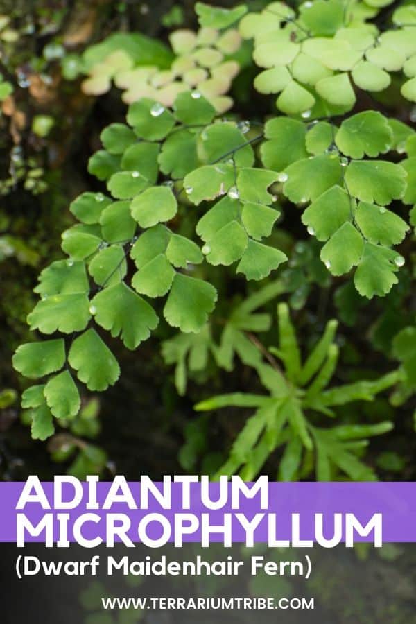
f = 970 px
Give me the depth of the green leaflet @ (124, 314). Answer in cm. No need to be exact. 22 cm
